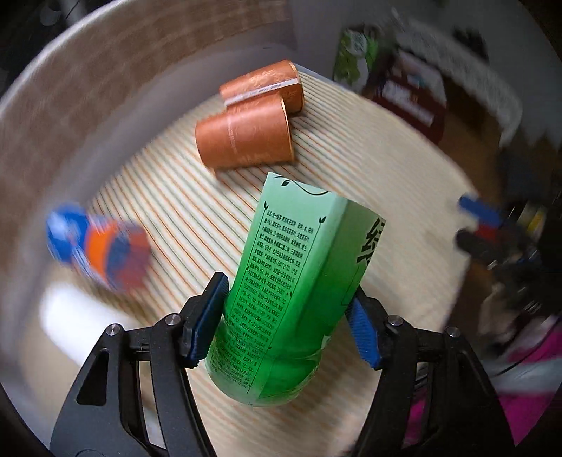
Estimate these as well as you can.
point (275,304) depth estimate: 8 cm
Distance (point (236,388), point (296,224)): 8 cm
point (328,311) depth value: 9 cm
